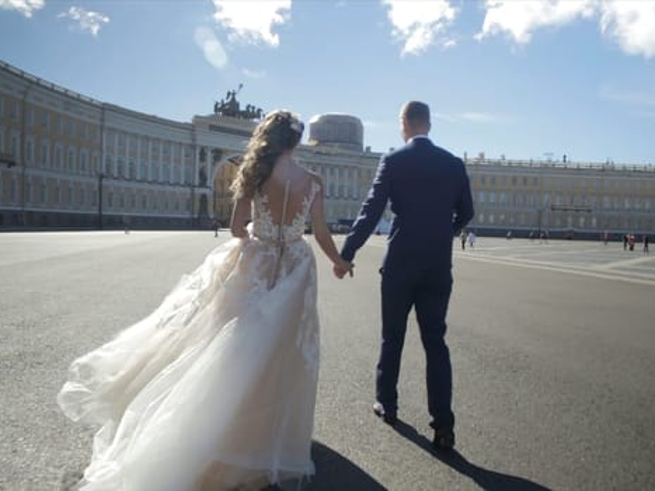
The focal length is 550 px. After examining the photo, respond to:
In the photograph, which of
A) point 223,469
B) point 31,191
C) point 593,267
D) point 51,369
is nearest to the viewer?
point 223,469

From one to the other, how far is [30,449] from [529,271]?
17.2 metres

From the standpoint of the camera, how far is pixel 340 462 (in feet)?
9.94

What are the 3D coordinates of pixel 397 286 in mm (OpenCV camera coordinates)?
(457, 269, 3575)

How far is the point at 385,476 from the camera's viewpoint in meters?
2.87

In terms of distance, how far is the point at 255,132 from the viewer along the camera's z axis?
329 centimetres

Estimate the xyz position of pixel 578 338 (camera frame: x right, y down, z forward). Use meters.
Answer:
(3.07, 1.14, 6.66)

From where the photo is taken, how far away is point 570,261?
24.7 meters

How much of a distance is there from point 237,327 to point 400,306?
3.89 ft

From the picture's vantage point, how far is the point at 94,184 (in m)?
66.2

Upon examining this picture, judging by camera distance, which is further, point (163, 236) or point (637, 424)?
point (163, 236)

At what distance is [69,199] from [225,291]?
2553 inches

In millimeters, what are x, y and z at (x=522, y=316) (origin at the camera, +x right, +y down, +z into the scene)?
(2969, 1078, 8326)

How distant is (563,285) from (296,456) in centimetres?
1226

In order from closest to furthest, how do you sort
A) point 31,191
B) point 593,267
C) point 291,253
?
point 291,253, point 593,267, point 31,191

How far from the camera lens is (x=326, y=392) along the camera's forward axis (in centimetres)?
424

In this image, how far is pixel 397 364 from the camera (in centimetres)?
366

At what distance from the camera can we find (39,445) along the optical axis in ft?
10.2

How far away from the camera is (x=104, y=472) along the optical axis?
2.45 metres

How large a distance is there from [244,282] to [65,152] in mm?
65465

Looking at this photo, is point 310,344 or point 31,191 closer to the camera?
point 310,344

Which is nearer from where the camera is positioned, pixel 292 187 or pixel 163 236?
pixel 292 187

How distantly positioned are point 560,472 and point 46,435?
291 cm
